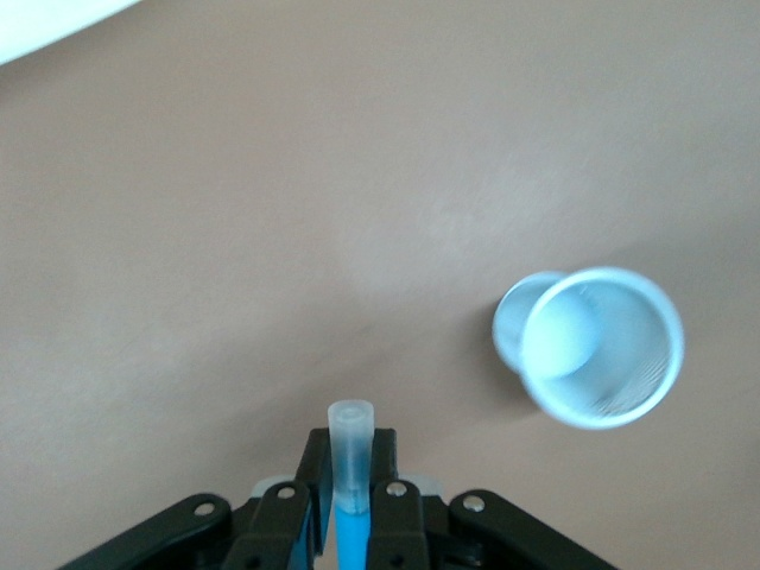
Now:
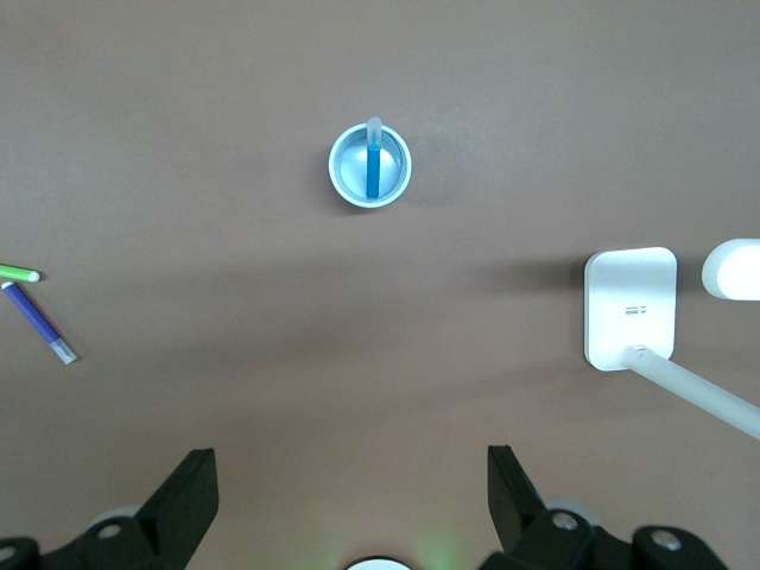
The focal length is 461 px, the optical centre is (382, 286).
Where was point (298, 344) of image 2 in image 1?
out of view
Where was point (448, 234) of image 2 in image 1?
[710, 394]
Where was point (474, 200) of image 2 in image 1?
[735, 325]
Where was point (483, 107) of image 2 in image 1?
[699, 176]
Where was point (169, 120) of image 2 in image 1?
[217, 352]
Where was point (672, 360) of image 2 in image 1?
out of view
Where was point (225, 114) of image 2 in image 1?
[297, 317]
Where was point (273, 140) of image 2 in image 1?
[381, 333]
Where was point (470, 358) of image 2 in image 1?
out of view
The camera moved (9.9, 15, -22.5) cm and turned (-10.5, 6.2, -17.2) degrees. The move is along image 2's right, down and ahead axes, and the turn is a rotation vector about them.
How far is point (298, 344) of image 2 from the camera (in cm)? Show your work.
Same point in image 1: out of view, so can't triangulate
Depth by eye ≈ 63.8 cm
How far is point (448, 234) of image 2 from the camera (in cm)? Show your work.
Same point in image 1: (710, 394)
Lens distortion: small
With the camera's turn undone = (710, 394) rotated by (10.5, -6.2, 17.2) degrees = (600, 380)
Shift in x = 600 - 448 = 152 px
Pixels from centre = 600 - 382 = 218 px
Depth = (focal length × move right - pixels from centre × move ahead) / shift = (461 × 9.9 - 218 × (-22.5)) / 152 = (4563.9 - (-4905)) / 152 = 9468.9 / 152 = 62.3 cm
